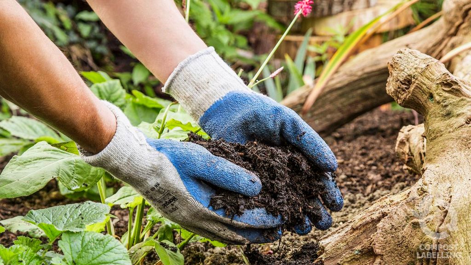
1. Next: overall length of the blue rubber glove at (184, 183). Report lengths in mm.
210
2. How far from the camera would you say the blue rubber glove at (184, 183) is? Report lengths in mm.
639
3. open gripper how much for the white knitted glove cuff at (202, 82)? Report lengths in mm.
80
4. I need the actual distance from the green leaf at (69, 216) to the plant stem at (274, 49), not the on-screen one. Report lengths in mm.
288
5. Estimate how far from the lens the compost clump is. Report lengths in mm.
658
